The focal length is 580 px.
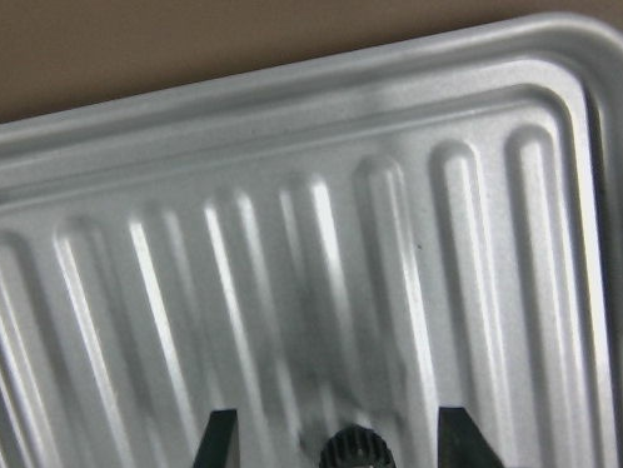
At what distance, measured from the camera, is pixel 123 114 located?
0.139 m

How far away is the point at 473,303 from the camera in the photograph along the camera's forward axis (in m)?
0.164

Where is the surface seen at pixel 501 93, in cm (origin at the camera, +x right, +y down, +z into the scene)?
(4.9, -3.7, 15.3)

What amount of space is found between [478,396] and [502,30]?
0.100m

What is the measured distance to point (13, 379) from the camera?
0.530 ft

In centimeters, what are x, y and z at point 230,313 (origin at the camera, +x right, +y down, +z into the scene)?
(-2.2, 2.2, 16.1)

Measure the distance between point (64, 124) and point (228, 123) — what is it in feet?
0.130

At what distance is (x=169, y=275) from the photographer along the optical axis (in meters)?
0.158

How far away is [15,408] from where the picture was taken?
6.42 inches

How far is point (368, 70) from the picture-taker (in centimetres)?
14.3

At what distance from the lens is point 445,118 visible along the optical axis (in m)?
0.153

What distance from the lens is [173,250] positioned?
0.514 ft

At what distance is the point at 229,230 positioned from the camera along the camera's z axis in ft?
0.513

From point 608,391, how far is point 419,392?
5.6 cm

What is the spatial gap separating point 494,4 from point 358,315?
0.089 meters

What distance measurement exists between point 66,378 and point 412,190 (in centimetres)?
11.0

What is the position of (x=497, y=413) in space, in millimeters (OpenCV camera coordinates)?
(54, 53, 172)

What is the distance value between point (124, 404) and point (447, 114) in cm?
12.0
